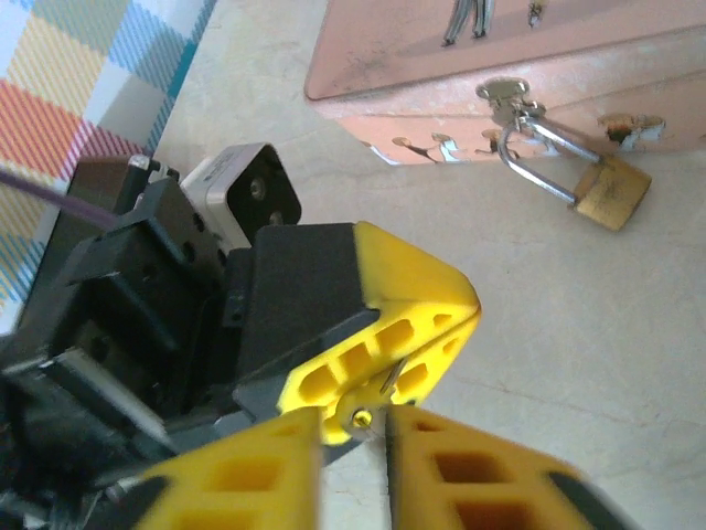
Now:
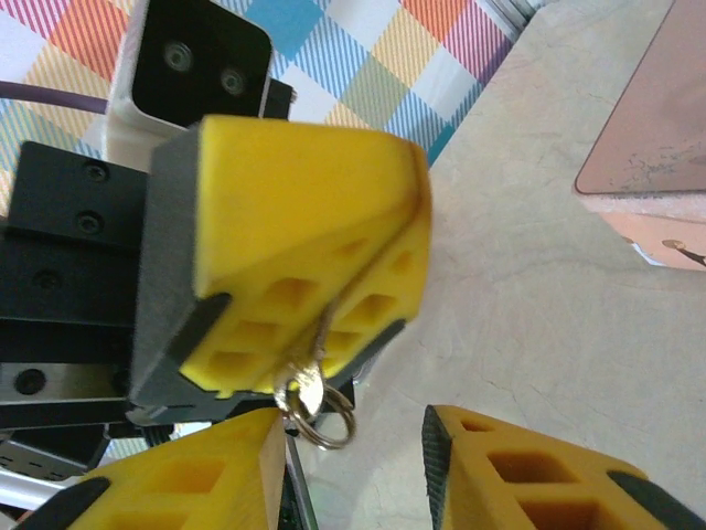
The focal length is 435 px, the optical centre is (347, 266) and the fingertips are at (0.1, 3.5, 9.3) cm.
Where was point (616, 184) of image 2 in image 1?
[339, 86]
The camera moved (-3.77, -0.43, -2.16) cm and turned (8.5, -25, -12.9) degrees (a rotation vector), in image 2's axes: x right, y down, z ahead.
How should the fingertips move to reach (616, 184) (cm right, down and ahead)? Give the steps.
In image 1: (339, 86)
Lens distortion: too large to triangulate
Depth ≈ 24.7 cm
Right of the camera = (x − centre x) × depth / focal length = (616 − 347) × 24.7 / 435 = 15.3 cm
Down from the camera = (y − centre y) × depth / focal length = (184 − 266) × 24.7 / 435 = -4.7 cm
Offset = (right, down, depth) − fingertips = (15.3, -4.7, 24.7) − (0.1, 3.5, 9.3) = (15.2, -8.2, 15.4) cm
Between the fingers? no
